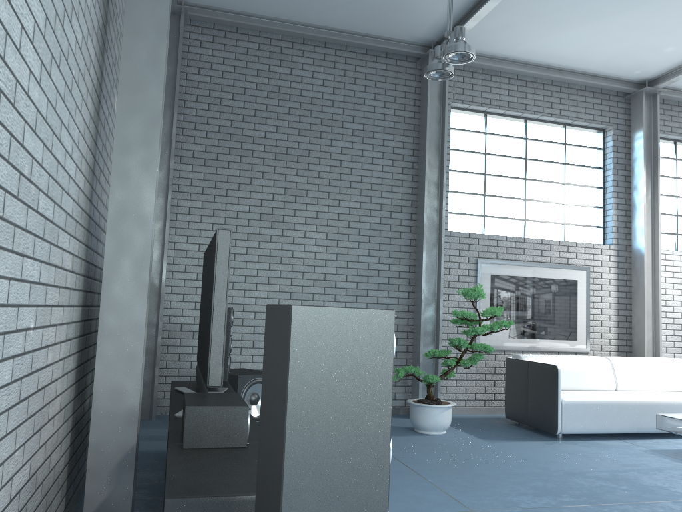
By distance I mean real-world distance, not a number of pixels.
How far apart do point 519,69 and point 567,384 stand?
3520mm

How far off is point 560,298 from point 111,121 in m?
5.38

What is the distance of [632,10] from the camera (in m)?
5.58

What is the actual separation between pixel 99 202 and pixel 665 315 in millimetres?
6811

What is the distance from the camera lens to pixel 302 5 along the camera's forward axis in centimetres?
574

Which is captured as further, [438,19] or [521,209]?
[521,209]

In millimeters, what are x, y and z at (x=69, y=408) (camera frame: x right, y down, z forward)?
(-1223, 686, 2661)

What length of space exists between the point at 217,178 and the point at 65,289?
371cm

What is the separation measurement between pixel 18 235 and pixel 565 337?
6394 millimetres

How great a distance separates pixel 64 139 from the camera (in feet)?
7.06

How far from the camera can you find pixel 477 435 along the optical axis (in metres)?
5.30

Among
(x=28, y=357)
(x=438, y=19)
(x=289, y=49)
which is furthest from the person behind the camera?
(x=289, y=49)

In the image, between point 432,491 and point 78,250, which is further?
point 432,491

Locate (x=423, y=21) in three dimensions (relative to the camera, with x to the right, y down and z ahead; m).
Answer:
(0.84, -2.37, 5.95)

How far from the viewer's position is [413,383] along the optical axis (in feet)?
20.3

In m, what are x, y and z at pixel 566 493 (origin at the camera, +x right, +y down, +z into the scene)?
(1.38, 1.45, 3.62)

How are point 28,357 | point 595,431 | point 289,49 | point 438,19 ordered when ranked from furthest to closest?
point 289,49 > point 438,19 > point 595,431 > point 28,357

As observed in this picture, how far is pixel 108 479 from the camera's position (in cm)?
262

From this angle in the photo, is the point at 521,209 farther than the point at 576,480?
Yes

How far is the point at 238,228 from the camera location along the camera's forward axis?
5.98 m

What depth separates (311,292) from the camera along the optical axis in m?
6.13

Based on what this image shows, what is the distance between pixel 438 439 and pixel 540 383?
1.15m

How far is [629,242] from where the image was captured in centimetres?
725
